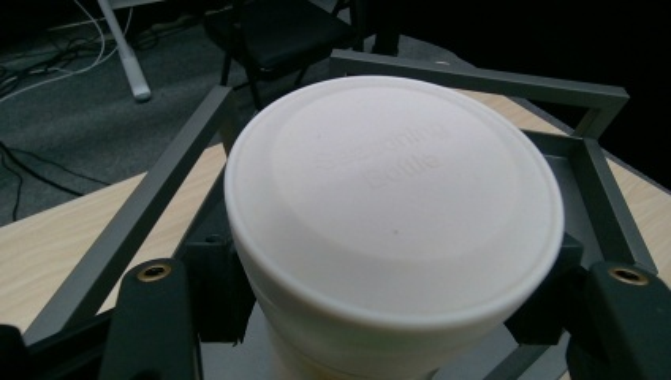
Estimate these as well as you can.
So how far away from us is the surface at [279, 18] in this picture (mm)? 1504 millimetres.
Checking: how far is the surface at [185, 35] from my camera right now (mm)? 2471 millimetres.
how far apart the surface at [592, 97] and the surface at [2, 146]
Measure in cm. 219.2 centimetres.
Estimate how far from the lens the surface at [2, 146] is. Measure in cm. 158.4 centimetres.
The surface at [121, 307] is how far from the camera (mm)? 60 millimetres.
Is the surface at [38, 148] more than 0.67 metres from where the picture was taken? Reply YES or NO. YES.
